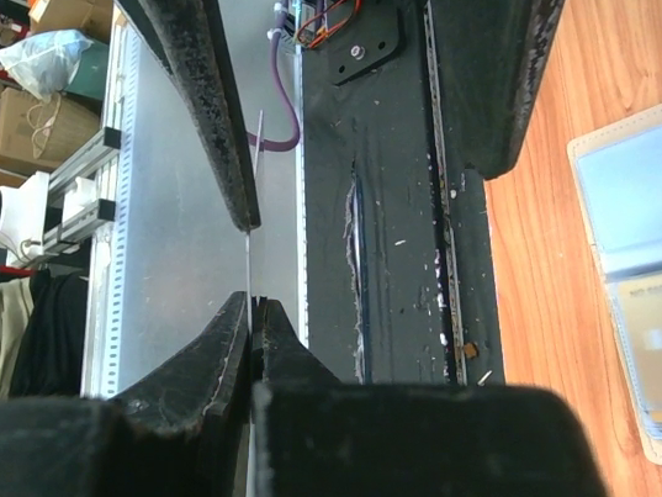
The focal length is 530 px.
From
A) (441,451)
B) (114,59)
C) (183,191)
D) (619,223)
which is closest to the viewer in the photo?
(441,451)

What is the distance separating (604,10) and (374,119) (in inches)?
6.18

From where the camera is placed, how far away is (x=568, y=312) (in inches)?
11.15

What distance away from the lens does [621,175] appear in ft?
0.88

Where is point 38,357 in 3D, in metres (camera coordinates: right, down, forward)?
(-0.568, 0.211, 0.975)

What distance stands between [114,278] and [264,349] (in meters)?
0.66

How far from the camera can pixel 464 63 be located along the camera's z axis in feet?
0.33

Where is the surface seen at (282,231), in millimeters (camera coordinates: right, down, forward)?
(-42, -15, 452)

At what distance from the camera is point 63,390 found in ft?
3.16

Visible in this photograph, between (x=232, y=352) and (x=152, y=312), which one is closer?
(x=232, y=352)

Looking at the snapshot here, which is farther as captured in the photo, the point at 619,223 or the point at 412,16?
the point at 412,16

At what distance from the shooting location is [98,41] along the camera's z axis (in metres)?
2.90

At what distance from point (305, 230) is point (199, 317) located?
17.0 cm

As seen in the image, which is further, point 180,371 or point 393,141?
point 393,141

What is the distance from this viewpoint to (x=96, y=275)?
738 mm

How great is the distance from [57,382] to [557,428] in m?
1.10

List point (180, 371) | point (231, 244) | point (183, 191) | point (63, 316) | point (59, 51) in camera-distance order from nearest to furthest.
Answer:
point (180, 371)
point (231, 244)
point (183, 191)
point (63, 316)
point (59, 51)

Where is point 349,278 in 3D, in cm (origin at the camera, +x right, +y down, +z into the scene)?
(1.2, 2.1, 38.8)

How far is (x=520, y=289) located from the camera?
0.995 ft

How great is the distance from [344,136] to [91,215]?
0.48m

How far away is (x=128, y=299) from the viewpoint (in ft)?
2.14

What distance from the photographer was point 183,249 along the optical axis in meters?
0.57

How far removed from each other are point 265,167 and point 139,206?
0.874 feet
